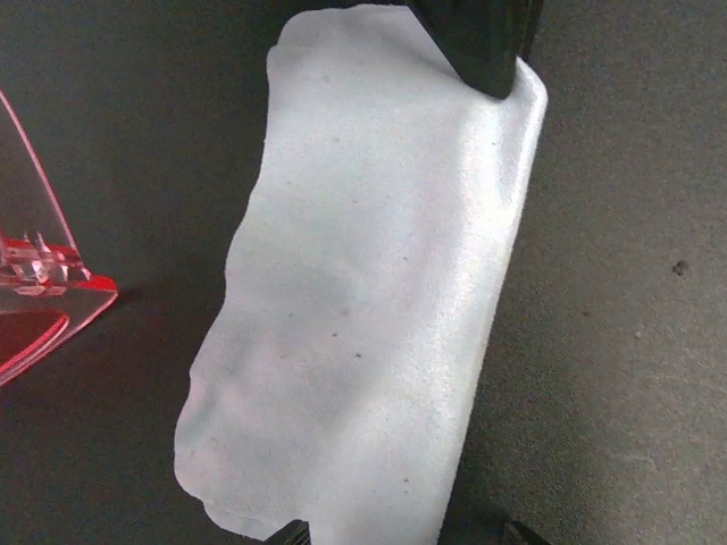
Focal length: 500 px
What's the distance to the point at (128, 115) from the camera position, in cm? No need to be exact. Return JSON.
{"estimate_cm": 14}
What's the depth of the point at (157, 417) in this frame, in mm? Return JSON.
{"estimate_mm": 133}
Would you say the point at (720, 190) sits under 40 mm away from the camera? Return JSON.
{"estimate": false}
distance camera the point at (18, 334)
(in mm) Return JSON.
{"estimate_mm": 138}
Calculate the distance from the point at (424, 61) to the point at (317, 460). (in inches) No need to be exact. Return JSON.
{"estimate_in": 4}
